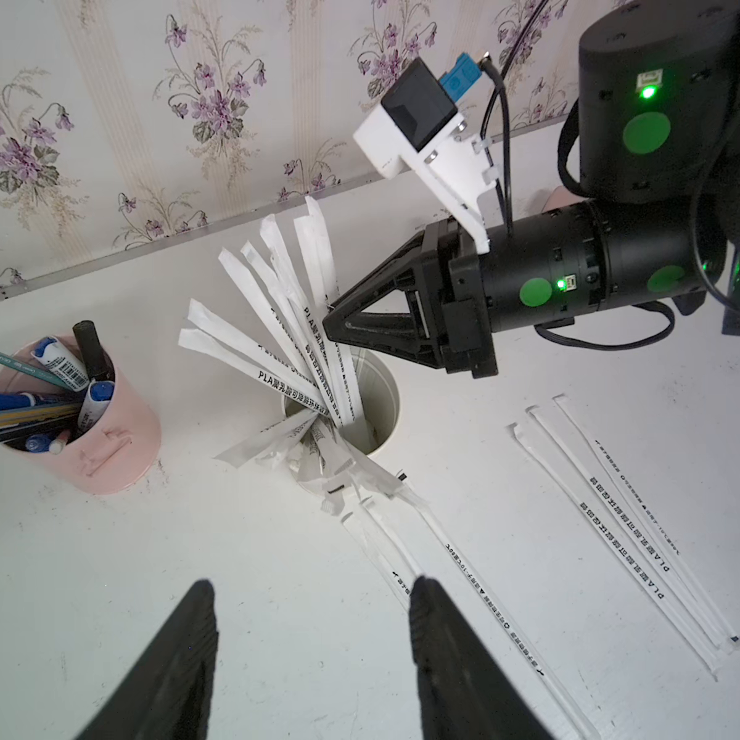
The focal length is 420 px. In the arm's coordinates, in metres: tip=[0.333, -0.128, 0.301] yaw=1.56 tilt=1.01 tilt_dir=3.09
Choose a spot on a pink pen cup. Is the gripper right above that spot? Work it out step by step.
Pink pen cup: pixel (106, 458)
Going straight down, the gripper lands at: (304, 622)
Offset right in the image ≈ -0.159 m
Offset up in the image ≈ 0.104 m
Image right, in the arm's axes = (cos(yaw), sin(yaw)) = (cos(1.56), sin(1.56)) = (0.011, 1.000)
Image up, in the arm's axes = (-sin(yaw), cos(yaw)) = (-1.000, 0.011)
Move = offset right * image right + offset up * image up = -0.159 * (0.011, 1.000) + 0.104 * (-1.000, 0.011) = (-0.106, -0.158) m
Goal = tip + move = (0.333, -0.128) + (-0.106, -0.158) = (0.227, -0.286) m
Distance to move = sqrt((-0.106)^2 + (-0.158)^2) = 0.190 m
Lined up (within 0.02 m)? 0.190 >= 0.02, so no
